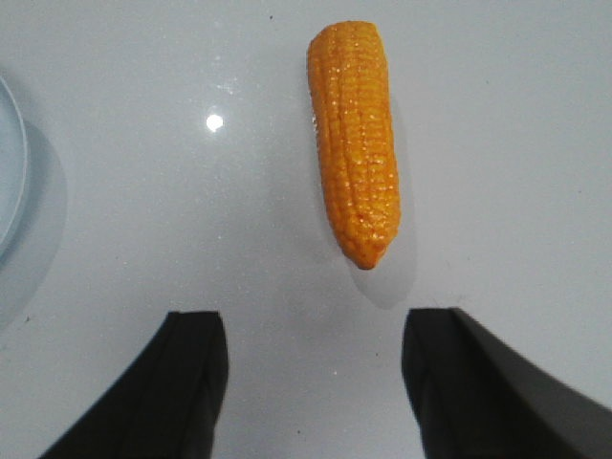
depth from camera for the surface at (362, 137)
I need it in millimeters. The depth is 233 millimeters.
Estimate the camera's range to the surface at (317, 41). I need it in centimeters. It's about 25.8 centimeters away.
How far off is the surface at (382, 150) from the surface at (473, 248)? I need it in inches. Straight line: 3.0 inches.
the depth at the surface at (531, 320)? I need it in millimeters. Roughly 243 millimeters from the viewpoint.
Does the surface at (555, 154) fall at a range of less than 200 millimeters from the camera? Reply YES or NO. NO
